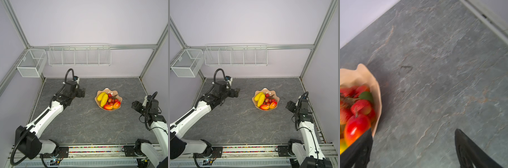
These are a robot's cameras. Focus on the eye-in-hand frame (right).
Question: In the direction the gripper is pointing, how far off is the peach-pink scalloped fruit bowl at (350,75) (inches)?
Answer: 8.6

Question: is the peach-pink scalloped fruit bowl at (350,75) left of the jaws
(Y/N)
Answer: Y.

